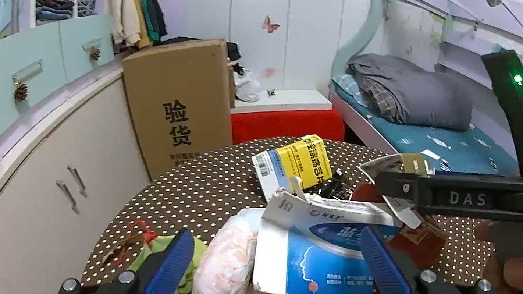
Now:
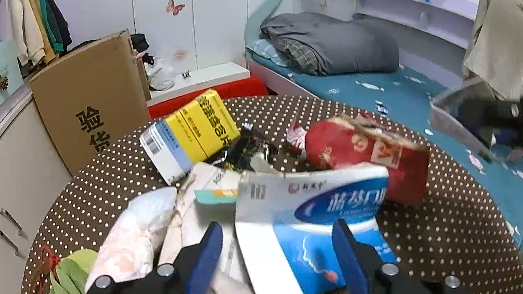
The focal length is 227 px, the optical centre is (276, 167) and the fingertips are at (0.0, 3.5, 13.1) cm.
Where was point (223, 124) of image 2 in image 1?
[322, 166]
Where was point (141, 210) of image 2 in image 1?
[253, 218]
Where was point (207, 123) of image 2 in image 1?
[310, 163]
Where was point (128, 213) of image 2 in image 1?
[241, 218]
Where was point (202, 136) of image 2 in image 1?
[304, 172]
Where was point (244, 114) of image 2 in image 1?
[334, 158]
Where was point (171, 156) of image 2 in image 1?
[276, 181]
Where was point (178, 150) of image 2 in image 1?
[283, 178]
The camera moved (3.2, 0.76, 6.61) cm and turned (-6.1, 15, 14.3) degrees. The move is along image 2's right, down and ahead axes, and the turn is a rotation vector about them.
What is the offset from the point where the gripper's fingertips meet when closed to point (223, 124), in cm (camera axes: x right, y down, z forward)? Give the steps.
Same point in image 1: (322, 166)
Lens distortion: too large to triangulate
Depth by eye: about 22.7 cm
Right of the camera: about -5.5 cm
Down from the camera: about -4.4 cm
Offset = (right, down, depth) - fingertips = (-5.5, -4.4, 22.7) - (0.0, 3.5, 13.1) = (-5.5, -7.9, 9.6) cm
Is that point where the fingertips would close? no
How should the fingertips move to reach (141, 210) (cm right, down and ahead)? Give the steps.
Same point in image 1: (253, 218)
Lens distortion: too large to triangulate
Depth by eye: about 14.1 cm
Right of the camera: about -9.8 cm
Down from the camera: about 3.1 cm
Offset = (right, down, depth) - fingertips = (-9.8, 3.1, 14.1) - (0.0, 3.5, 13.1) = (-9.8, -0.4, 1.0) cm
Is that point where the fingertips would close? no
